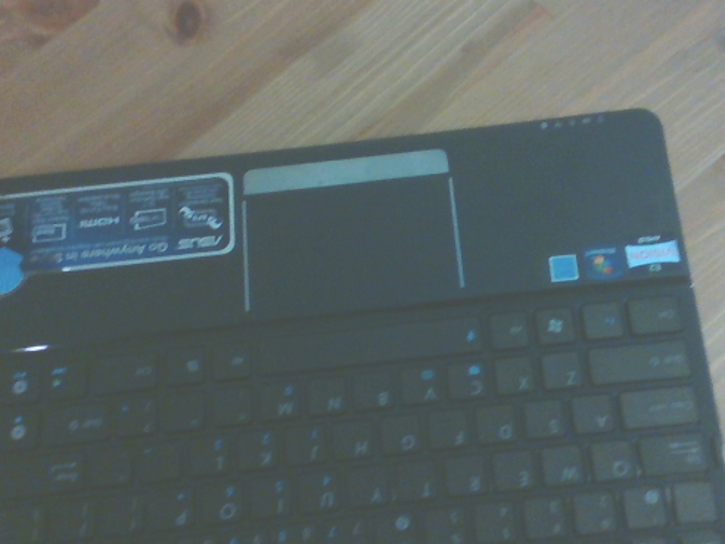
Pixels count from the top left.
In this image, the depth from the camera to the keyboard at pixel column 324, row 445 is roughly 32.9cm.
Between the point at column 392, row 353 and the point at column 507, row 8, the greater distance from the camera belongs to the point at column 507, row 8.
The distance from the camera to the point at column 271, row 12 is 39.9cm.
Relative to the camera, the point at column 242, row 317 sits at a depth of 34.6cm.
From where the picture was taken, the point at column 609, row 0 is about 39.0cm away.
